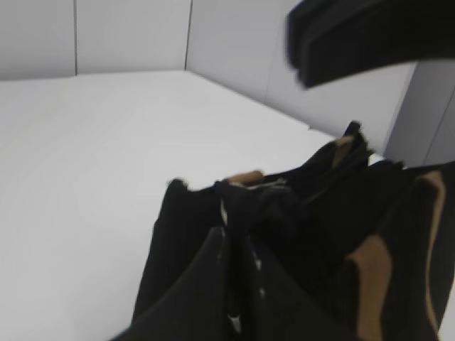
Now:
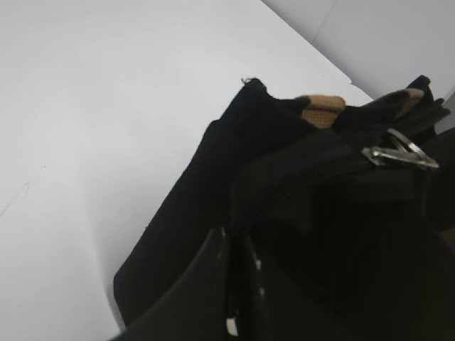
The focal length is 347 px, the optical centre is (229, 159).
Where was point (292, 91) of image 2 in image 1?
[257, 153]
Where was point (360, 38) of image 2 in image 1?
[303, 88]
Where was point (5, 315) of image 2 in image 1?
out of view
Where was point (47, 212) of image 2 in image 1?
out of view
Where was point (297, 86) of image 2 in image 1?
[260, 146]
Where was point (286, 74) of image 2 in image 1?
[247, 139]
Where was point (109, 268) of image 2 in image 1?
out of view
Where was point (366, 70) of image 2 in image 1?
[319, 113]
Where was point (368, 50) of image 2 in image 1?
[314, 96]
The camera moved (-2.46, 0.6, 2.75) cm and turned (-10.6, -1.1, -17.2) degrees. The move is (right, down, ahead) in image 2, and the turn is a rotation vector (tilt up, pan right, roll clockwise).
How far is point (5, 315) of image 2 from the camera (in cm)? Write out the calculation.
Same point in image 1: out of view, so can't triangulate
Estimated depth ≈ 19.3 cm
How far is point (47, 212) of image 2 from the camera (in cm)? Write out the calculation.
Same point in image 1: out of view, so can't triangulate
Estimated depth ≈ 24.7 cm
